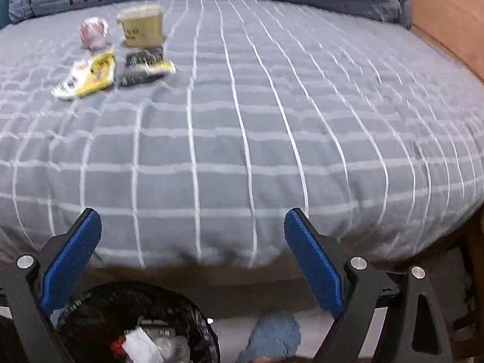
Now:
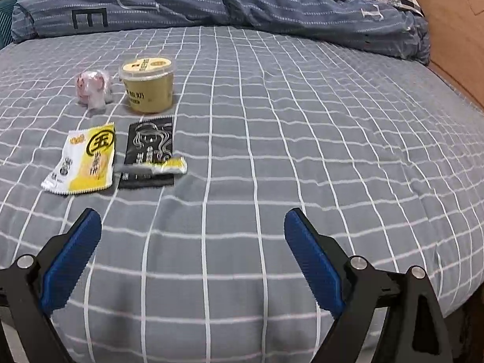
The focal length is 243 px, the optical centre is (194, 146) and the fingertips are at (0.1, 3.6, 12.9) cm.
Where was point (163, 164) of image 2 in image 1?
[155, 65]
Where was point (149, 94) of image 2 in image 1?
[143, 30]
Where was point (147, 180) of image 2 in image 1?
[143, 82]
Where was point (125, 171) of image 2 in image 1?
[124, 75]
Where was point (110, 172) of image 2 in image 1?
[111, 77]
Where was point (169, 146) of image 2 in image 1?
[161, 59]
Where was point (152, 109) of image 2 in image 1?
[146, 43]
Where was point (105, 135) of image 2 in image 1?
[106, 57]
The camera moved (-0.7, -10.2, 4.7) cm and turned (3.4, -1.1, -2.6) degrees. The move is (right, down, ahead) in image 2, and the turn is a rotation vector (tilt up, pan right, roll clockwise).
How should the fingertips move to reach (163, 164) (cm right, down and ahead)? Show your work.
In image 1: (155, 65)
Lens distortion: small
Corrected for the turn = (155, 65) rotated by (-3.4, 1.1, 2.6) degrees = (164, 79)
Disparity in y = 79 - 164 = -85 px
Pixels from centre = 79 - 146 = -67 px
Depth = (focal length * move down - pixels from centre * move ahead) / disparity = (243 * (-10.2) - (-67) * 4.7) / (-85) = (-2478.6 - (-314.9)) / (-85) = -2163.7 / (-85) = 25.5 cm
Right of the camera = (x - centre x) * depth / focal length = (163 - 194) * 25.5 / 243 = -3.3 cm
Down from the camera = (y - centre y) * depth / focal length = (164 - 146) * 25.5 / 243 = 1.9 cm
From the fingertips = (right, down, depth) - fingertips = (-3.3, 1.9, 25.5) - (0.1, 3.6, 12.9) = (-3.4, -1.7, 12.6) cm
If I closed now, would that point be between the fingertips? no
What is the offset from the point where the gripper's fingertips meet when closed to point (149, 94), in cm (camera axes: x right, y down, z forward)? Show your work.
In image 1: (143, 30)
Lens distortion: too large to triangulate
Depth: about 32.5 cm
Right of the camera: about -6.3 cm
Down from the camera: about -7.2 cm
From the fingertips = (right, down, depth) - fingertips = (-6.3, -7.2, 32.5) - (0.1, 3.6, 12.9) = (-6.4, -10.8, 19.6) cm
If I closed now, would that point be between the fingertips? no
